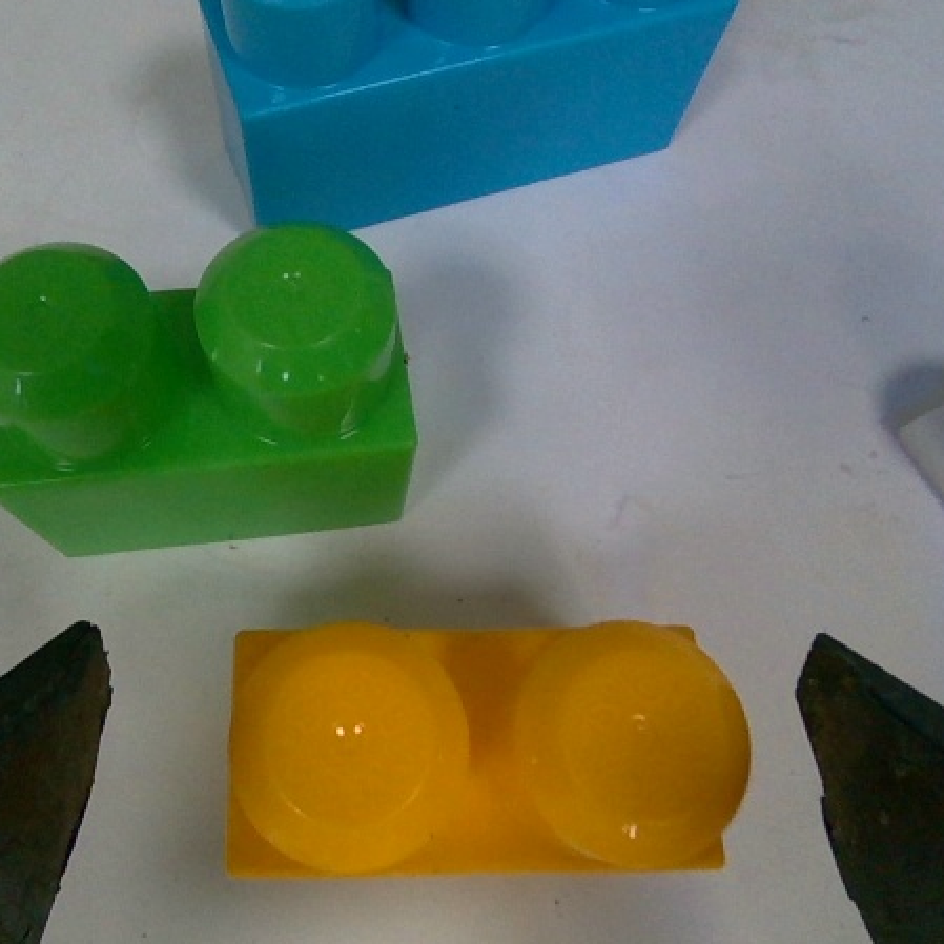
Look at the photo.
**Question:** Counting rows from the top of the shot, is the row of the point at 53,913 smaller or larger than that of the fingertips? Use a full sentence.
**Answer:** The row number is larger for the point at 53,913.

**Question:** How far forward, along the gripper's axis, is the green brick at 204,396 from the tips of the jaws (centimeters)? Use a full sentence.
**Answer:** Measured along the approach axis, the fingertips are short of the green brick at 204,396 by 3.3 centimeters.

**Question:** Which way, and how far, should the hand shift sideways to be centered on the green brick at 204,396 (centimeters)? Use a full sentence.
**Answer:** Measured left/right from the fingertips, the green brick at 204,396 sits 3.4 centimeters left.

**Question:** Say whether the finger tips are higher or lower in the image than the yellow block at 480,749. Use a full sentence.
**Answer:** The finger tips are higher in the image.

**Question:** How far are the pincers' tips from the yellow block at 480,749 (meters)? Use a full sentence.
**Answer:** Measured from the fingertips, the yellow block at 480,749 is 0.012 meters away.

